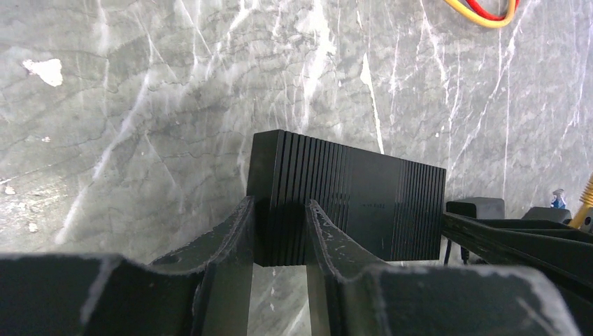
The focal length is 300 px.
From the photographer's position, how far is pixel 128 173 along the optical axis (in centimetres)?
13.4

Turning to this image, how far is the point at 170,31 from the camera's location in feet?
0.473

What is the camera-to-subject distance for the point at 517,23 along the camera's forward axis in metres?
0.339

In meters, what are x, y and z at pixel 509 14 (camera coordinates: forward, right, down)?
(0.301, 0.216, -0.157)

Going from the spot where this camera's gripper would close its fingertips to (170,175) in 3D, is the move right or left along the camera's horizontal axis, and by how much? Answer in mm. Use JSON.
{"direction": "left", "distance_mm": 54}

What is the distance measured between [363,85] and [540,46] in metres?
0.318

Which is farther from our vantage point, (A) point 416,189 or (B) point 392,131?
(B) point 392,131

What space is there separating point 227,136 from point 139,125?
4.2cm

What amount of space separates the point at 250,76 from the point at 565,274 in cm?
20.0

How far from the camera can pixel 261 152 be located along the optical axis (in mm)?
152

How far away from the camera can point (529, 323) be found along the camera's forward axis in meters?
0.030

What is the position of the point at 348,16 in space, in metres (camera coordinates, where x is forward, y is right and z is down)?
(0.204, 0.036, -0.104)

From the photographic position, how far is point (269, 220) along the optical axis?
0.463ft

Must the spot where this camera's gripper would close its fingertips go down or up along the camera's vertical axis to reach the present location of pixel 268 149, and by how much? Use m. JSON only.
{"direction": "up", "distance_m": 0.027}

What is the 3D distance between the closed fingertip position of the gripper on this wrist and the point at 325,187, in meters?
0.025

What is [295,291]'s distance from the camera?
7.11 inches

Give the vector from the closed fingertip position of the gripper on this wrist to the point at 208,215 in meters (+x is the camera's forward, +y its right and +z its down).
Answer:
(0.004, -0.038, 0.006)

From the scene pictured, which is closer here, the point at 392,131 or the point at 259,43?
the point at 259,43

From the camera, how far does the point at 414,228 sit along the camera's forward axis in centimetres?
20.1

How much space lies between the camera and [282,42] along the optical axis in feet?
0.580

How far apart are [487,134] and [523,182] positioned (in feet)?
0.310

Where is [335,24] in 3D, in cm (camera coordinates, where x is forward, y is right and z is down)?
(19.8, 2.6, -9.6)

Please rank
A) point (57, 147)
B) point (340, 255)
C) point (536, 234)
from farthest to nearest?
1. point (536, 234)
2. point (57, 147)
3. point (340, 255)

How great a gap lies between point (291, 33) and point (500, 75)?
0.848ft

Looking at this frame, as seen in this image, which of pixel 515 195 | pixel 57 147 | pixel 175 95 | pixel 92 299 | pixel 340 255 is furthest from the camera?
pixel 515 195

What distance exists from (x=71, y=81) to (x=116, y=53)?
0.022m

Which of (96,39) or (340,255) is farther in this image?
(96,39)
